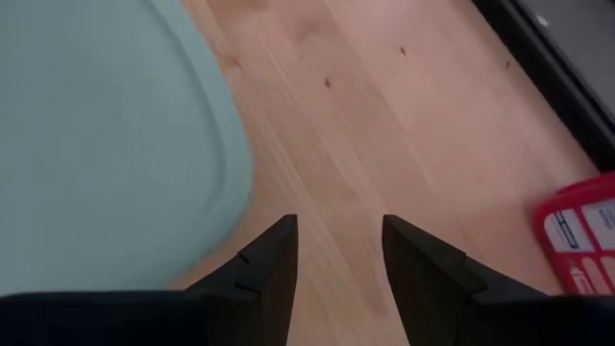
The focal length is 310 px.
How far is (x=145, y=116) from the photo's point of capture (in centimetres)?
20.1

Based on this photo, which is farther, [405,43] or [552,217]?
[405,43]

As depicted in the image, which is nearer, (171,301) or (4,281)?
(171,301)

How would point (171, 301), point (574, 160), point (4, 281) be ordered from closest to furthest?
point (171, 301), point (4, 281), point (574, 160)

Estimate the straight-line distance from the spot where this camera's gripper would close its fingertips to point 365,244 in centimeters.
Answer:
10.4

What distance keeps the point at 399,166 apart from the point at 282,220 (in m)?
0.145

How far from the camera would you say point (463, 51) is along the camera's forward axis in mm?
260

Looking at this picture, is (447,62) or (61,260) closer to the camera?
(61,260)

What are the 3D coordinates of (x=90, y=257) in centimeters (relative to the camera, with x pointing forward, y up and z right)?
(17.5, -4.7, -12.4)

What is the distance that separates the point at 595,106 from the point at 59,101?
386 millimetres

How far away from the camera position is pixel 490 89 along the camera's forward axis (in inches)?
9.96

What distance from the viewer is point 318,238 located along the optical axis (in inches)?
7.97

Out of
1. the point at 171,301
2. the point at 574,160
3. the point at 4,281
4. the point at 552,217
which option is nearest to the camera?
the point at 171,301

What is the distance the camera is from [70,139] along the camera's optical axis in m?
0.195

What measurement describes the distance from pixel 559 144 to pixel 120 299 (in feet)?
1.013

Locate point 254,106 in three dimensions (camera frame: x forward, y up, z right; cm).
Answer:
(22.2, 4.8, -3.9)

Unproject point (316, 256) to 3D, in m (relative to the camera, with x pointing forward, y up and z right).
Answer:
(0.199, -0.053, 0.004)

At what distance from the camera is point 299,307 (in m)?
0.190

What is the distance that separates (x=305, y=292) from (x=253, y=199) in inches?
2.64

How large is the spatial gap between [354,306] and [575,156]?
0.702 ft

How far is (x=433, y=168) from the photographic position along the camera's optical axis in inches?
8.93

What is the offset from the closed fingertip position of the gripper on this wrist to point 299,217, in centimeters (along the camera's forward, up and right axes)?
(9.5, -1.0, -1.7)

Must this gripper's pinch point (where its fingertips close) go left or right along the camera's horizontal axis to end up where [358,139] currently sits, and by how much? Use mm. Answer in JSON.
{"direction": "right", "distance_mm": 25}

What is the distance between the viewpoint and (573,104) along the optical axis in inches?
9.53

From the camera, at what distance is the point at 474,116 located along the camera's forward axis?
24.4 centimetres

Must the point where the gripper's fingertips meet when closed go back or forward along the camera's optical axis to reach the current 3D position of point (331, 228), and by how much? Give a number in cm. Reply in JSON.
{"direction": "forward", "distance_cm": 9.6}

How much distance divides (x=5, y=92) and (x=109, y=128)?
0.230 ft
